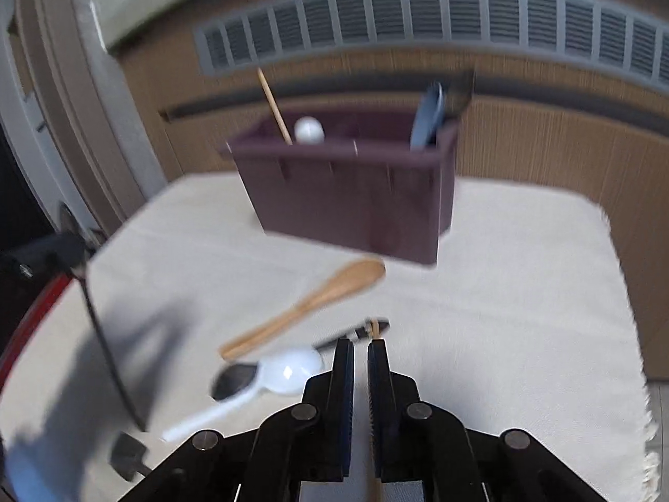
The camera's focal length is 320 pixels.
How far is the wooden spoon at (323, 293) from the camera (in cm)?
24.8
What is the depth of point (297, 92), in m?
0.343
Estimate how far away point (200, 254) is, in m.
0.307
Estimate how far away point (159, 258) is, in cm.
31.3
